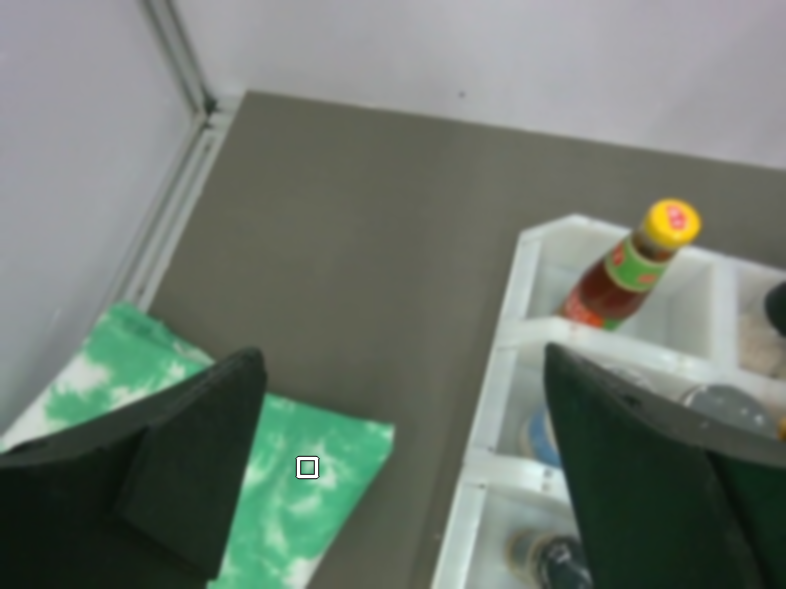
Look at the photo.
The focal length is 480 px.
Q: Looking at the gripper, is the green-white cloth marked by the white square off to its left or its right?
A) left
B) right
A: A) left
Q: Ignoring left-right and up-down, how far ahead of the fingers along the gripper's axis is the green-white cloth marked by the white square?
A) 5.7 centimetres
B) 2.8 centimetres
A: A) 5.7 centimetres
